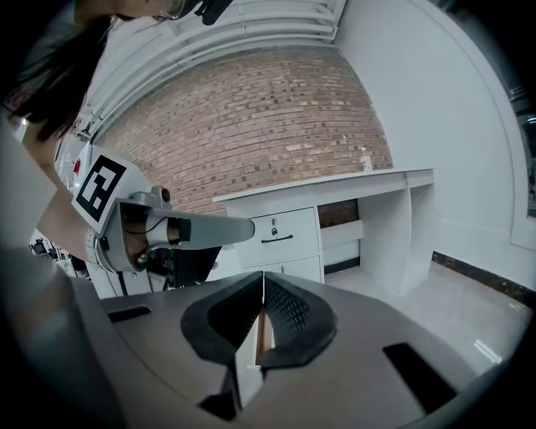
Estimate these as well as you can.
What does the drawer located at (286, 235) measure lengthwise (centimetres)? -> 30.4 centimetres
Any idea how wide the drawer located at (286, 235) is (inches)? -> 7.0 inches
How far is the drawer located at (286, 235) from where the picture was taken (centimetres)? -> 45.3 centimetres
